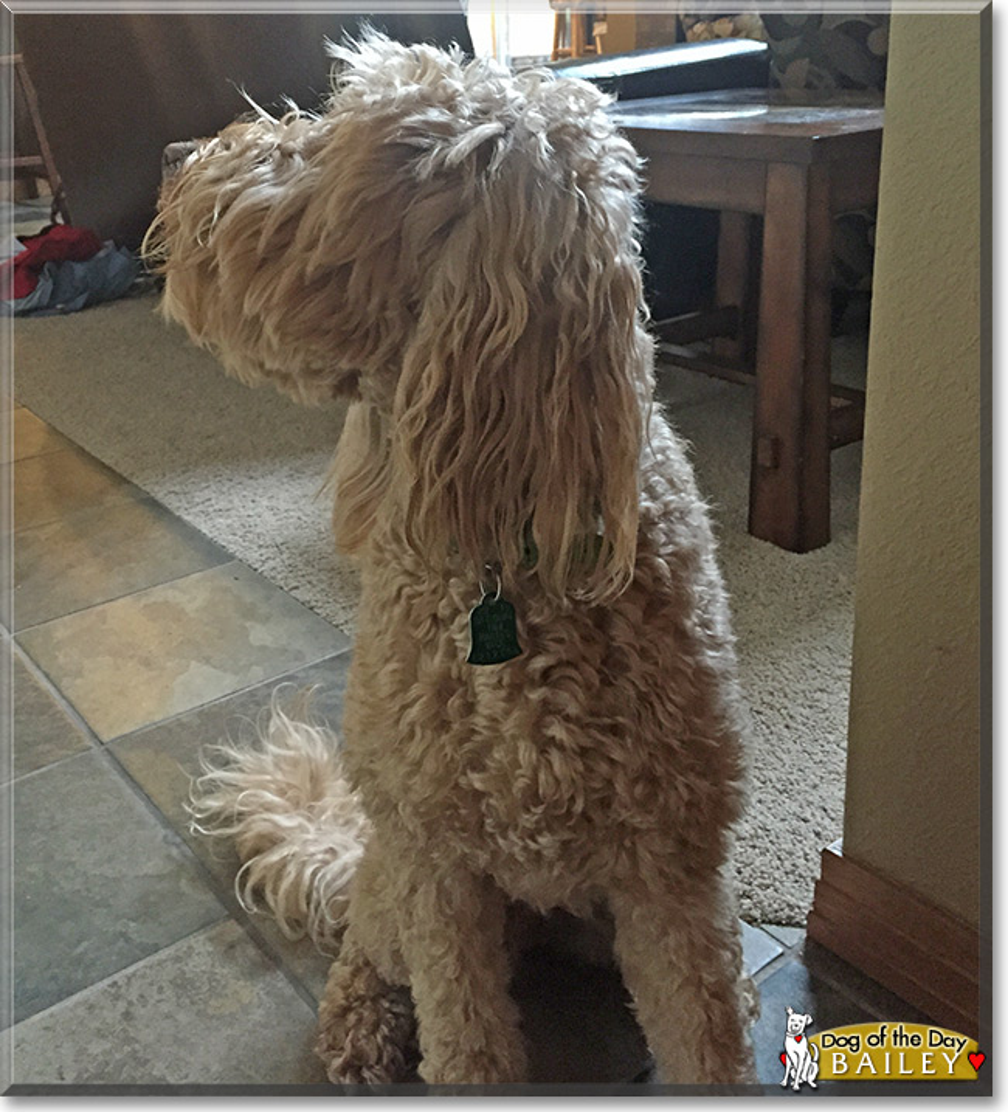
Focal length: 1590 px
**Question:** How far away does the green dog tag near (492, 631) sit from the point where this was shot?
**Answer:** Approximately 0.9 metres.

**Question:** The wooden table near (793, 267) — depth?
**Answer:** Close to 1.7 metres.

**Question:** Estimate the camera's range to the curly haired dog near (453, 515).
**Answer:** About 0.9 metres from the camera.

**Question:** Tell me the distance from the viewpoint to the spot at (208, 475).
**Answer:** About 2.1 metres.

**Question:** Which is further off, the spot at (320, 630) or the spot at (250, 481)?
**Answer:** The spot at (250, 481) is more distant.

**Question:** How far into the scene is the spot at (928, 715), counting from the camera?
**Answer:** About 1.0 metres from the camera.

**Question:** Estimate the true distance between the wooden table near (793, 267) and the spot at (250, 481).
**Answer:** 0.8 metres

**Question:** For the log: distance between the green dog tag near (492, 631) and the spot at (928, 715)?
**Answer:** approx 0.3 metres

